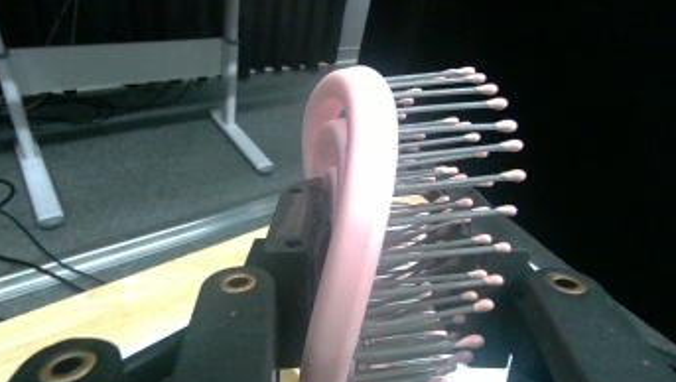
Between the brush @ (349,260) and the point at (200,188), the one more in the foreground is the brush @ (349,260).
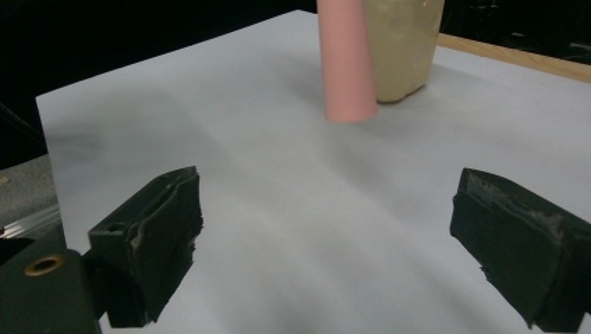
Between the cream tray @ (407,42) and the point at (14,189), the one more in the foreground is the cream tray @ (407,42).
